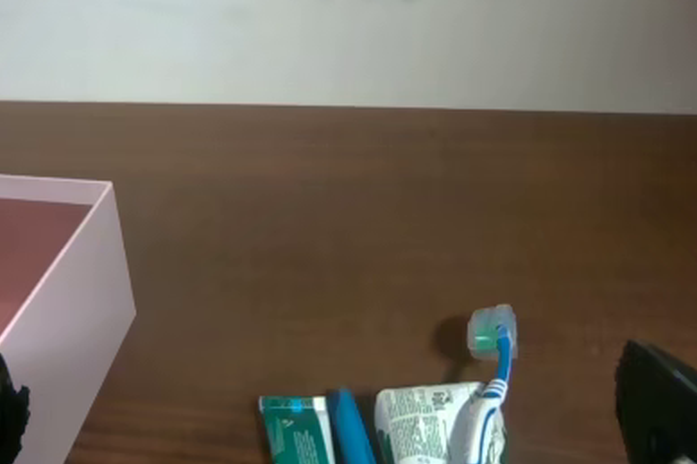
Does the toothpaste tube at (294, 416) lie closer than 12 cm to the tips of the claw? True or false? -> False
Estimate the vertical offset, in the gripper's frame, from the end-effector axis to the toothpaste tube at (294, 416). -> Down 14.9 cm
